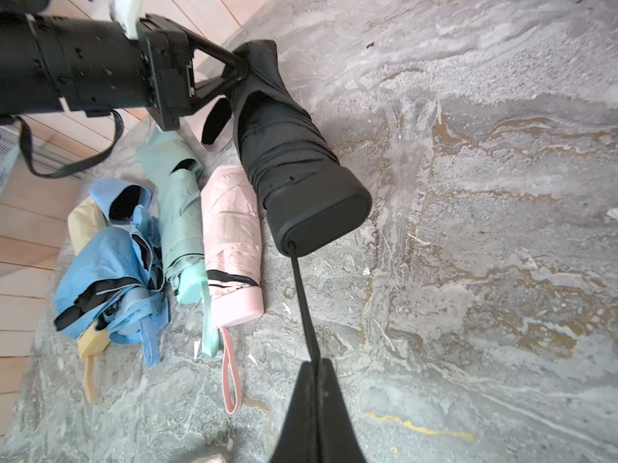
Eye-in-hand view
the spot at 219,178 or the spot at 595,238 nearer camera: spot at 595,238
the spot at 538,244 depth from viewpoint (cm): 15.2
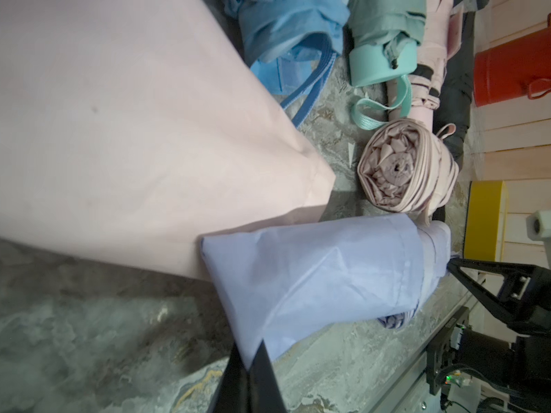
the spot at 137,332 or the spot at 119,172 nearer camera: spot at 119,172
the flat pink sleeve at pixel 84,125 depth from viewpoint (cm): 5.2
